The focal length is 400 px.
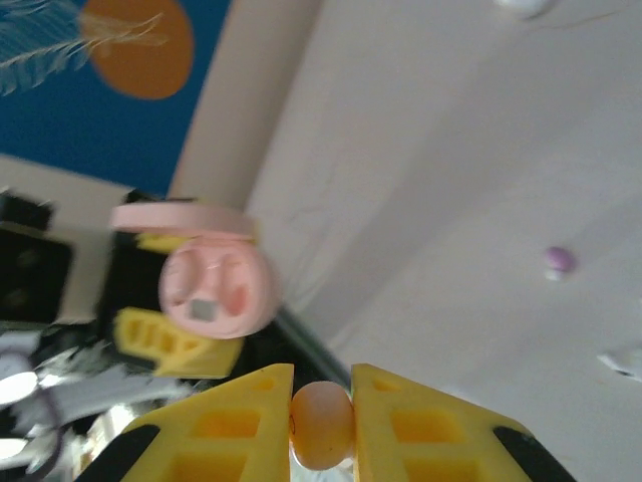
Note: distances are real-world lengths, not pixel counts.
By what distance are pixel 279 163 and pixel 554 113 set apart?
43.5cm

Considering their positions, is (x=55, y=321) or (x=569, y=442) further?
(x=569, y=442)

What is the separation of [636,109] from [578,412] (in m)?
0.234

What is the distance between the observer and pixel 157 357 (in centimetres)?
17.0

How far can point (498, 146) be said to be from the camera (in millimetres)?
381

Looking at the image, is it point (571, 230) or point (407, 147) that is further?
point (407, 147)

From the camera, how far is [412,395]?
0.074 meters

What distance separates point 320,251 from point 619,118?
0.357 m

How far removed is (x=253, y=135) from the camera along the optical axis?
0.747 m

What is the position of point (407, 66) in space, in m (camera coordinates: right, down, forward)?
(0.111, -0.219, 0.493)

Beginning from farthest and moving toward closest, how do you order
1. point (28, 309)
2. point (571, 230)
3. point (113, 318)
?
point (571, 230) > point (113, 318) > point (28, 309)

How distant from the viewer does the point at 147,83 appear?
61.8 cm

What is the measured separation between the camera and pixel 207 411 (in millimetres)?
70

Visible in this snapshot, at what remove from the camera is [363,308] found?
1.549 ft

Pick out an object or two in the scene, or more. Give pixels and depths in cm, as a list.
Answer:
- pink earbud (321, 420): 8.3 cm

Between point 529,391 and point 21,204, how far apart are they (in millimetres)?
367

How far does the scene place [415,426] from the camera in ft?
0.233

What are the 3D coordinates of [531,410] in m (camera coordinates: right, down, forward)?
(0.171, 0.137, 0.316)
